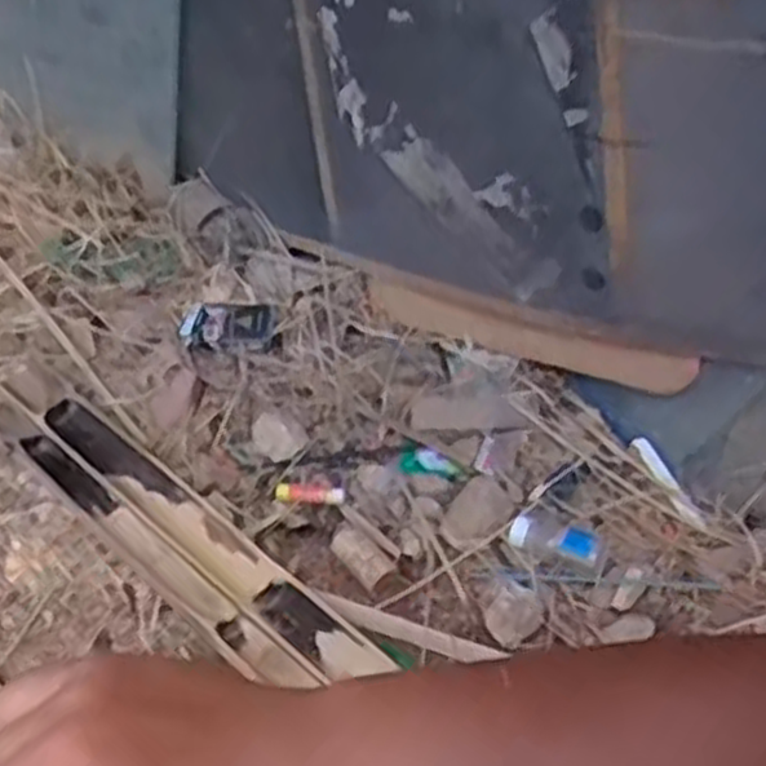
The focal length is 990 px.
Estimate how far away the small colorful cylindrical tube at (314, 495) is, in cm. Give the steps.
Edge pixels: (274, 492), (346, 495)
True size ≈ 7.7 cm
Size in pixels = √((346 - 274)² + (495 - 492)²) = 72 px
Distance = focal length · true size / size in pixels = 990 · 7.7 / 72 = 105.9 cm
